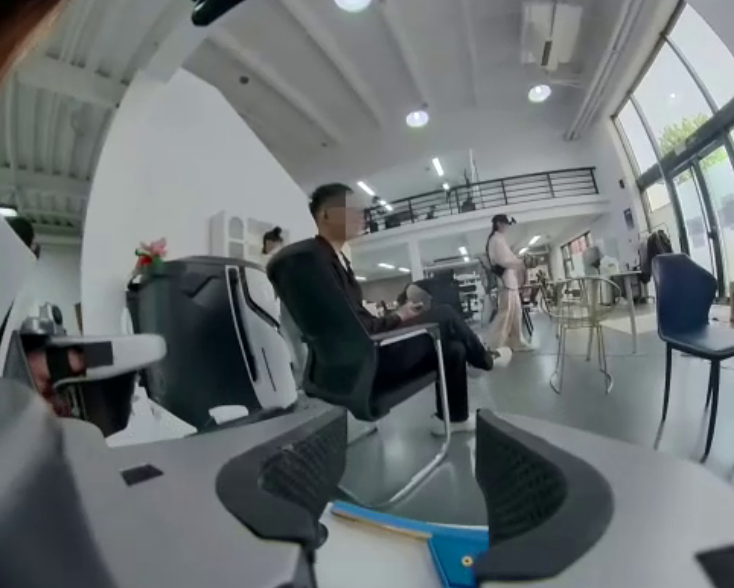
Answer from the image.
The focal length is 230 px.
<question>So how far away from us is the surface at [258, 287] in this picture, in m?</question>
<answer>1.259 m</answer>
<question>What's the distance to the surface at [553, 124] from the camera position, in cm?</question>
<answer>424.3 cm</answer>
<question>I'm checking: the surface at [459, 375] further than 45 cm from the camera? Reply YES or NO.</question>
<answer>YES</answer>
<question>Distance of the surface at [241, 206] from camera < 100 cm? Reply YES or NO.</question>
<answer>NO</answer>
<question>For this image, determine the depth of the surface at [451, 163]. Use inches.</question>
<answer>226.1 in</answer>
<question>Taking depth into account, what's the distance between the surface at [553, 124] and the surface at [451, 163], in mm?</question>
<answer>3262 mm</answer>
